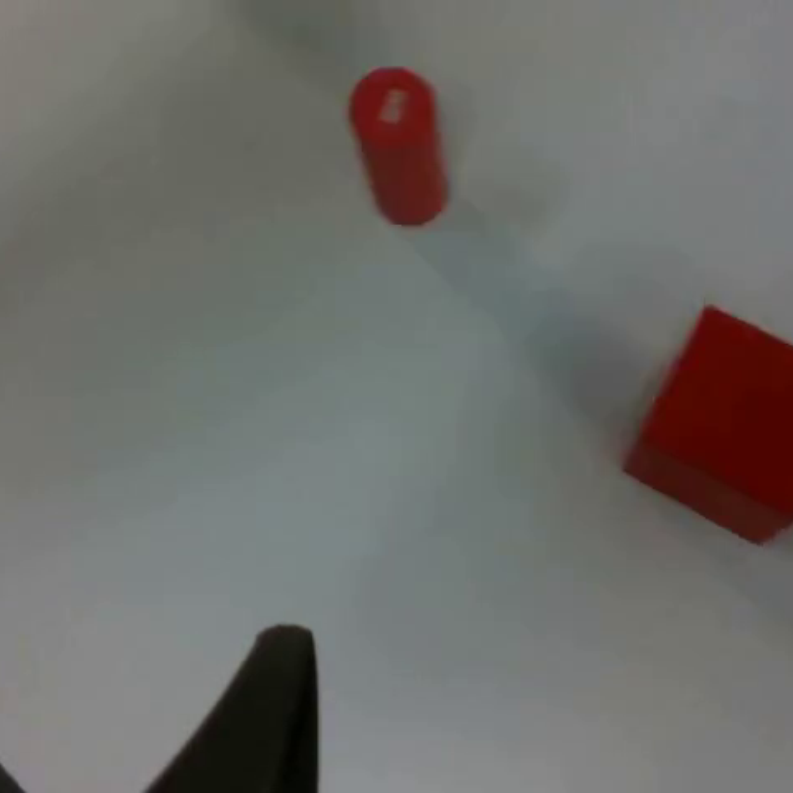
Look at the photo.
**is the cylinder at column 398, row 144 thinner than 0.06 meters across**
Yep.

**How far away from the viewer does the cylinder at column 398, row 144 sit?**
Approximately 0.327 meters.

